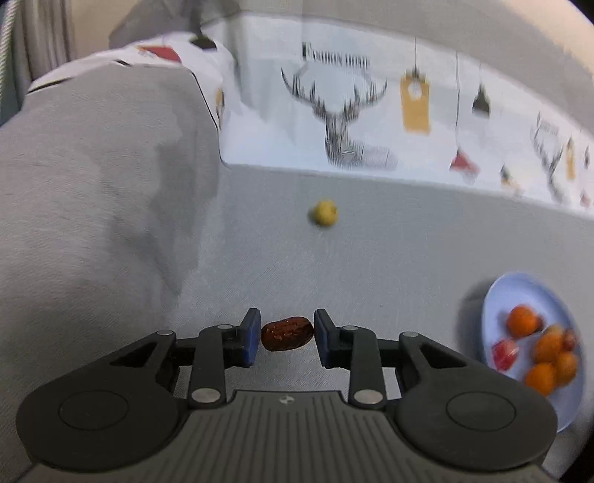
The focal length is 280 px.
more remote of the dark red date at column 287, row 333 and the small yellow fruit at column 324, row 213 ... small yellow fruit
pixel column 120, row 291 vs pixel column 198, row 243 closest ... pixel column 120, row 291
the light blue plate at column 501, row 297 camera depth (meters) ... 0.24
depth at pixel column 144, row 175 (meters) ... 0.15
pixel column 289, row 63 camera range (meters) ... 0.39
